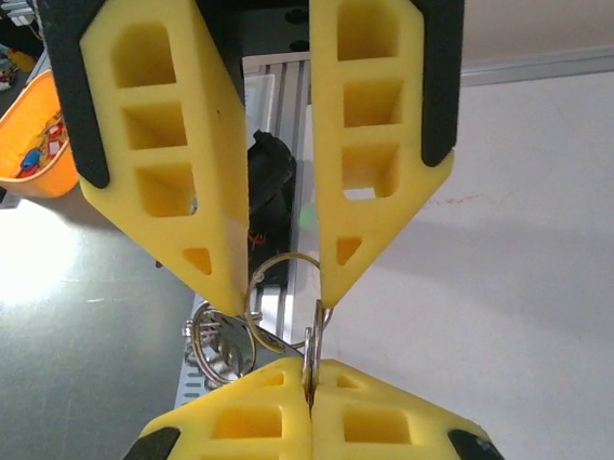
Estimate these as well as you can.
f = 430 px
Q1. Hey, which is nearer the camera, point (99, 296) or point (594, 395)? Answer in a sentence.
A1. Looking at point (99, 296) and point (594, 395), the camera sits closer to point (594, 395).

Q2. If I drew a straight line from point (120, 154) to point (265, 141), how long would it be? Answer in a sentence.
A2. The distance of point (120, 154) from point (265, 141) is about 37.7 centimetres.

Q3. distance camera point (184, 113)
Answer in a sentence.
A3. The camera is separated from point (184, 113) by 7.7 centimetres.

Q4. How far away does point (120, 154) sit from the point where this was shot? Answer in a sentence.
A4. Point (120, 154) lies at roughly 7.8 centimetres from the camera.

Q5. For this image, determine the depth of point (265, 141). Answer in a sentence.
A5. From the look of it, point (265, 141) is 44.7 centimetres from the camera.

Q6. At what distance from the camera does point (111, 292) appear? Answer in a sentence.
A6. Point (111, 292) is at a depth of 56.3 centimetres.

